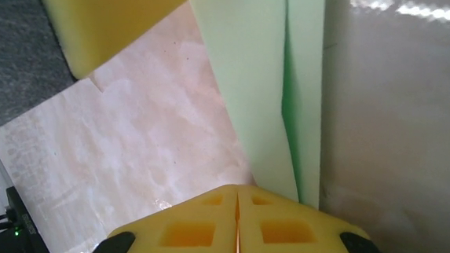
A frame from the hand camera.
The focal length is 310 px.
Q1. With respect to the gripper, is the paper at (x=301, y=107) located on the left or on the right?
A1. right

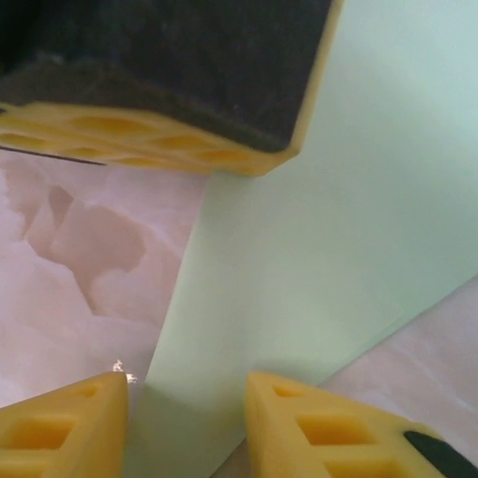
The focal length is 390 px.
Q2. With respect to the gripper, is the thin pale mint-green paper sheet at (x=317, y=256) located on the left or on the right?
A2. right

